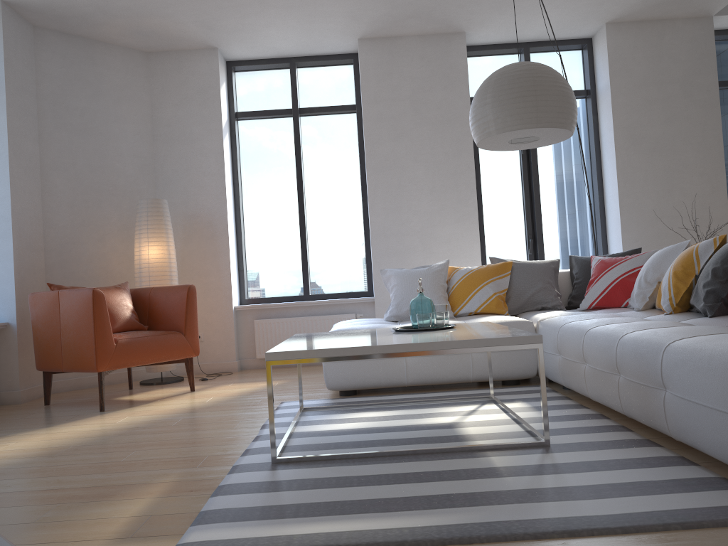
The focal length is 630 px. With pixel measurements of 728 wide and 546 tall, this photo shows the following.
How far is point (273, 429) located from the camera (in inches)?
96.9

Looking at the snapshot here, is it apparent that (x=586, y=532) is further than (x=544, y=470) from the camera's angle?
No

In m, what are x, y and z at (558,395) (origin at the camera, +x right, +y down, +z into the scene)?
(1.08, 0.68, 3.51)

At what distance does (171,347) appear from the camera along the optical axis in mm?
4466

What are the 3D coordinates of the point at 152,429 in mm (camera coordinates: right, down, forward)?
(-1127, 831, 3359)

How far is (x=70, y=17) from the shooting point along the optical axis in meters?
5.05

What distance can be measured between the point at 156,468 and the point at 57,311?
2.14 metres

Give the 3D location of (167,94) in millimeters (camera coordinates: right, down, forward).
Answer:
(-1820, -1649, 5836)

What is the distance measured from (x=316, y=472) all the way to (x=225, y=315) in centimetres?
366

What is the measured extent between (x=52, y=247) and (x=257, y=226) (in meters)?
1.88

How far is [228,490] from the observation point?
2.14 metres

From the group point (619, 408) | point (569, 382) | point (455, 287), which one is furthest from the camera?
point (455, 287)

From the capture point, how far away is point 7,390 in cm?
461

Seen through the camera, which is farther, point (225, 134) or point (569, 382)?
point (225, 134)

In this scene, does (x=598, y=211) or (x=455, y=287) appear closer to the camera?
(x=455, y=287)

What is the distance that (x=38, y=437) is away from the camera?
10.9 ft

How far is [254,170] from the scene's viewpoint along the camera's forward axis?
20.6 feet

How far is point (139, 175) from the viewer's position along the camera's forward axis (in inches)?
225

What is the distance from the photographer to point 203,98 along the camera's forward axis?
230 inches

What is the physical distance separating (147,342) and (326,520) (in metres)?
2.86

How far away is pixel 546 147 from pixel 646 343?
4.20 meters

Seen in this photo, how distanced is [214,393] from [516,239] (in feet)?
11.0

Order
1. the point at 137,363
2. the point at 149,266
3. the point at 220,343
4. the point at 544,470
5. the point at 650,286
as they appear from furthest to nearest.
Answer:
1. the point at 220,343
2. the point at 149,266
3. the point at 137,363
4. the point at 650,286
5. the point at 544,470
